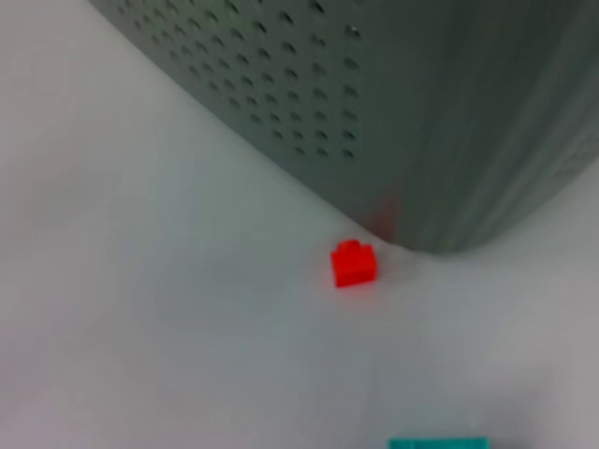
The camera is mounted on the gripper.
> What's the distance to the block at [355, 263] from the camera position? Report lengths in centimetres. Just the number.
21.1
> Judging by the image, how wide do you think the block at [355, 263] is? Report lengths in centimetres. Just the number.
1.6
